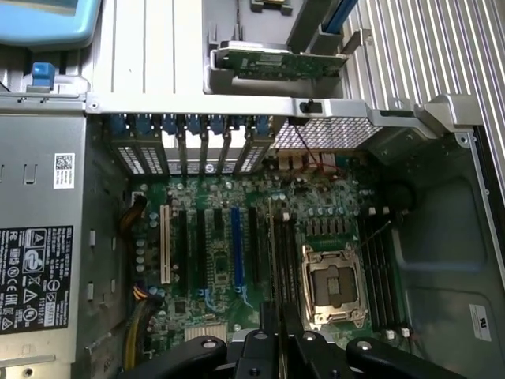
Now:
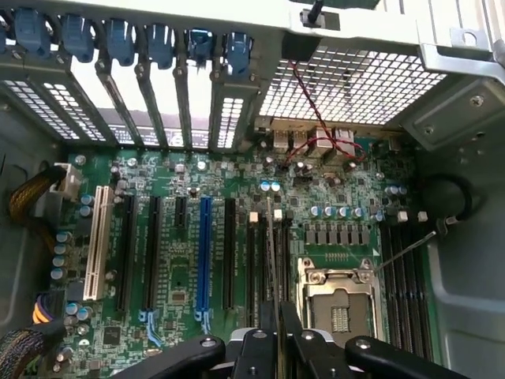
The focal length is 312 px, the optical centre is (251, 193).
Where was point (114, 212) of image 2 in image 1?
[171, 222]
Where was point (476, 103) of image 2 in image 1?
[409, 138]
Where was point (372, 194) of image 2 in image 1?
[350, 196]
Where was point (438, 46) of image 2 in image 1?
[380, 110]
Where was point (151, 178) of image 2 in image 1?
[195, 197]
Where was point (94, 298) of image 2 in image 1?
[168, 282]
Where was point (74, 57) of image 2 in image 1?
[164, 132]
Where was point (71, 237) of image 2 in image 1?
[145, 242]
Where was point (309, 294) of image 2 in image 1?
[311, 270]
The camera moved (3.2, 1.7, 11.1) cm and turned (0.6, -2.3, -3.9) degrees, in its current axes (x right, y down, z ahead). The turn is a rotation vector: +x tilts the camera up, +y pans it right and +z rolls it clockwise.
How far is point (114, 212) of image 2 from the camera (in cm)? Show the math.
Same point in image 1: (171, 222)
Lens distortion: small
Without the rotation = (171, 222) rotated by (-0.6, 2.3, 3.9) degrees = (182, 220)
Disparity in x = 182 - 114 = 68 px
Pixels from centre = 182 - 251 = -69 px
Depth = (focal length · move right - pixels from centre · move ahead) / disparity = (312 · 3.2 - (-69) · 11.1) / 68 = (998.4 - (-765.9)) / 68 = 1764.3 / 68 = 25.9 cm
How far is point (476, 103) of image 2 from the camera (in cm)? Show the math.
Same point in image 1: (409, 138)
Lens distortion: small
Without the rotation = (409, 138) rotated by (-0.6, 2.3, 3.9) degrees = (428, 152)
Disparity in y = 152 - 103 = 49 px
Pixels from centre = 152 - 193 = -41 px
Depth = (focal length · move down - pixels from centre · move ahead) / disparity = (312 · 1.7 - (-41) · 11.1) / 49 = (530.4 - (-455.1)) / 49 = 985.5 / 49 = 20.1 cm
